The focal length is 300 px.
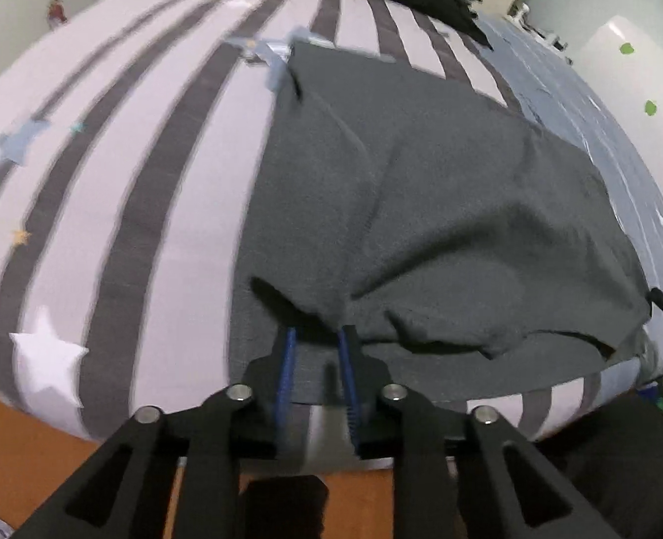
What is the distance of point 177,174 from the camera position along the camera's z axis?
18.4 cm

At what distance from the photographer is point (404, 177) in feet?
0.632

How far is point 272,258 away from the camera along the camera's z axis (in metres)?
0.154

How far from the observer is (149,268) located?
0.157 meters

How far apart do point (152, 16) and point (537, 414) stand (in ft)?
2.268

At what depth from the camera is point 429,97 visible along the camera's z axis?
246mm

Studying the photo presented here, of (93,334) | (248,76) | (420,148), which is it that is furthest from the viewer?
(248,76)

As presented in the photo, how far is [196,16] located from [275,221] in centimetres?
41.3

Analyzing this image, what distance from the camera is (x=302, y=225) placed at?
159 millimetres

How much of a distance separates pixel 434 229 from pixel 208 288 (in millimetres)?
137

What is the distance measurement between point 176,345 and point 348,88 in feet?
0.777

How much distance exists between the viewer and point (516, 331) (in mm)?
182

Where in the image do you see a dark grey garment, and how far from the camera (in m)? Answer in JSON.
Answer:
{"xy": [423, 206], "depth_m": 0.185}

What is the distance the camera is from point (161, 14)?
0.978 feet

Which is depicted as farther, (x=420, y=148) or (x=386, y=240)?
(x=420, y=148)

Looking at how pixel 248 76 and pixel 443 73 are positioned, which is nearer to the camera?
pixel 248 76

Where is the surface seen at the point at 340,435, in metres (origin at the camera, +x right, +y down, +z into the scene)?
(0.005, 0.087, 0.143)

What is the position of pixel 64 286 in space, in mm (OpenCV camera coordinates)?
(-170, 14, 138)
